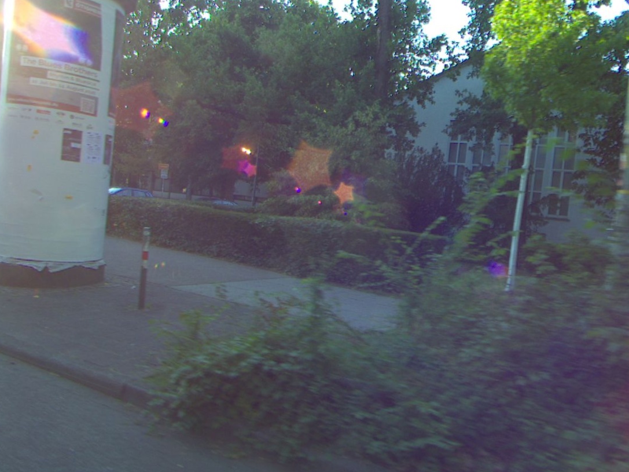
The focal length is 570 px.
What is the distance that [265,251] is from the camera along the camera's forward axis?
1246cm

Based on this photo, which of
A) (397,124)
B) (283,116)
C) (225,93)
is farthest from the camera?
(283,116)

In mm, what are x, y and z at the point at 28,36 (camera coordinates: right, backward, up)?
(-3617, -7937, 2454)

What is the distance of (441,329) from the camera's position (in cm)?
484

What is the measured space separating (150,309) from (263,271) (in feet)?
15.2

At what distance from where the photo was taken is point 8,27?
26.6ft

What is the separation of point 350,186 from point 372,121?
3598 mm

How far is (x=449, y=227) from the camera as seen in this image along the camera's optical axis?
870 inches

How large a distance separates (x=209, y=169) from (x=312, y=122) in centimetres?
2031

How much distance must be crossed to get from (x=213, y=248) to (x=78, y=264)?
17.1 feet

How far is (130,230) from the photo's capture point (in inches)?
624

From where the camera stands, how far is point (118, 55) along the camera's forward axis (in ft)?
28.4

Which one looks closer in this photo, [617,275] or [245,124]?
[617,275]

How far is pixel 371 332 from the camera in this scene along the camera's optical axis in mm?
6753

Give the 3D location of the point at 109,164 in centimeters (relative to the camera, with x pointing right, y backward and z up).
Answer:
(-291, -875, 100)

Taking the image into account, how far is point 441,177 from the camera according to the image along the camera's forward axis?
2340 centimetres

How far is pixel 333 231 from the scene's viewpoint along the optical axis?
1142 cm

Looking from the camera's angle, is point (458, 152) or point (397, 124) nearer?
point (397, 124)

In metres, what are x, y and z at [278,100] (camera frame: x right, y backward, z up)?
(-1.34, -22.84, 5.09)

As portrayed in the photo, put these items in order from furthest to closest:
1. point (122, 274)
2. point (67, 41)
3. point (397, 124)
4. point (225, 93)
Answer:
point (225, 93) > point (397, 124) > point (122, 274) > point (67, 41)

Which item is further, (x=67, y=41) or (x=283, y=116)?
(x=283, y=116)

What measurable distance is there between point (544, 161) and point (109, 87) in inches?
804

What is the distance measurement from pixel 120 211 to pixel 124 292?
8635 mm
